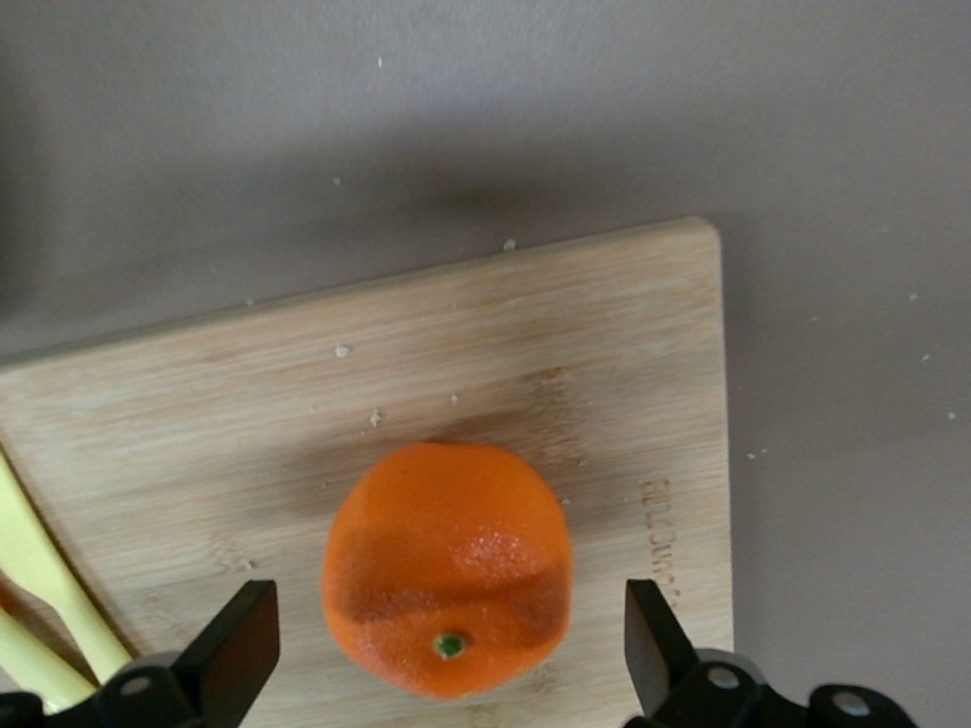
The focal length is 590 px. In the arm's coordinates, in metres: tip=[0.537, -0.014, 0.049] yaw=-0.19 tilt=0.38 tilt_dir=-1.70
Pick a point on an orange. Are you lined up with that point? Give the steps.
Orange: at (446, 583)
Where the gripper would land: (453, 592)
Offset right in the picture ≈ 0.000 m
Offset up in the picture ≈ 0.016 m
Picture right, in the arm's axes = (cos(yaw), sin(yaw)) = (cos(-0.19), sin(-0.19)) = (0.982, -0.189)
Picture up, in the arm's axes = (-sin(yaw), cos(yaw)) = (0.189, 0.982)
Move = offset right · picture right + offset up · picture up = 0.000 · (0.982, -0.189) + 0.016 · (0.189, 0.982) = (0.003, 0.016) m
New position = tip + move = (0.537, -0.014) + (0.003, 0.016) = (0.540, 0.002) m
Distance to move = √(0.003² + 0.016²) = 0.016 m
Lined up (within 0.02 m)? 0.016 < 0.02, so yes
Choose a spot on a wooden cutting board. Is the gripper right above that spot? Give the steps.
Wooden cutting board: at (190, 455)
Where the gripper would land: (453, 592)
Offset right in the picture ≈ -0.085 m
Offset up in the picture ≈ 0.021 m
Picture right, in the arm's axes = (cos(yaw), sin(yaw)) = (cos(-0.19), sin(-0.19)) = (0.982, -0.189)
Picture up, in the arm's axes = (-sin(yaw), cos(yaw)) = (0.189, 0.982)
Move = offset right · picture right + offset up · picture up = -0.085 · (0.982, -0.189) + 0.021 · (0.189, 0.982) = (-0.080, 0.037) m
New position = tip + move = (0.537, -0.014) + (-0.080, 0.037) = (0.457, 0.023) m
Distance to move = √((-0.080)² + 0.037²) = 0.088 m
Lined up (within 0.02 m)? 0.088 ≥ 0.02, so no
